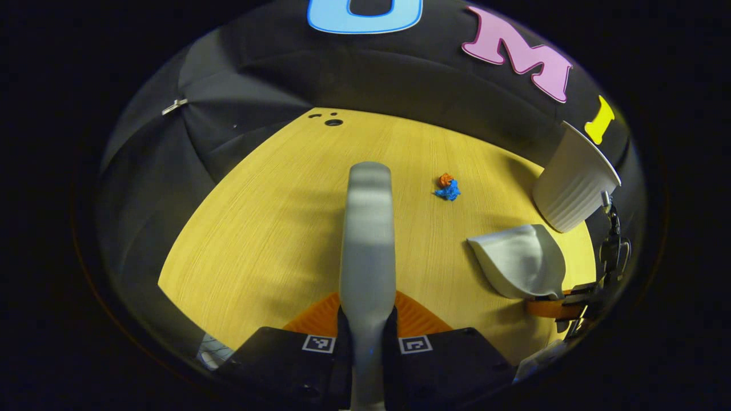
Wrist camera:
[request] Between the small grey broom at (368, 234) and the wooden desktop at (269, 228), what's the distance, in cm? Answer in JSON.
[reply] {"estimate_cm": 20.0}
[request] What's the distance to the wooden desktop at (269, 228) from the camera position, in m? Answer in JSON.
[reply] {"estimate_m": 0.254}
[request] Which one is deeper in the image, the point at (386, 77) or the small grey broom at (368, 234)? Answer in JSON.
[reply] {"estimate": "point at (386, 77)"}
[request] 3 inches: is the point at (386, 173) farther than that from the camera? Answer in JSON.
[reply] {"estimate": true}
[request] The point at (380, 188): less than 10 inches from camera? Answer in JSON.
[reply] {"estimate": true}
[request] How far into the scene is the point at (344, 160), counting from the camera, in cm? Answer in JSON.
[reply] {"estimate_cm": 36.9}
